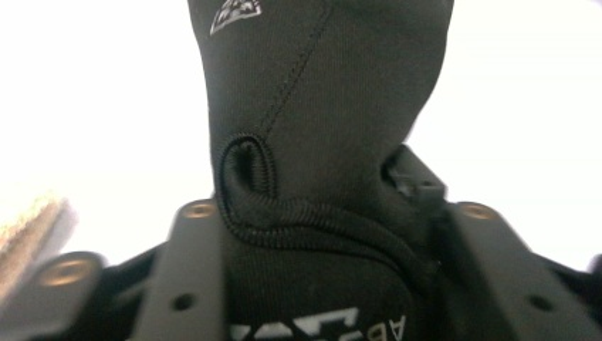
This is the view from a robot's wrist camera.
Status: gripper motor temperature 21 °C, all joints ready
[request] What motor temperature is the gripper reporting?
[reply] The gripper motor is at 21 °C.
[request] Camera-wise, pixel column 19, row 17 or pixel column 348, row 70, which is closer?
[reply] pixel column 348, row 70
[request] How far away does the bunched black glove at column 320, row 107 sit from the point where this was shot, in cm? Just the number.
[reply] 7.5
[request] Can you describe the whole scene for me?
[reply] A black stitched fabric item with light printed markings fills the middle of the view, with a folded, corded edge running across it. Blurry dark gripper parts with brass-coloured screws sit on either side. The background is a bright, nearly blank white, with a blurry brownish object at the left edge.
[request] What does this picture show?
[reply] A close-up of a bunched black fabric item, possibly a glove, with pale printed lettering, between the dark fingers of a gripper.
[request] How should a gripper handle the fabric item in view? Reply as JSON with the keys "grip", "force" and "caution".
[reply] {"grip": "pinch a thick fold of the fabric between both fingers", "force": "gentle to moderate, since it is soft and squashes easily", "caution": "avoid snagging the stitched edging or letting loose fabric catch on the gripper"}
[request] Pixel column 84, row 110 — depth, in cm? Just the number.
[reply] 12.1
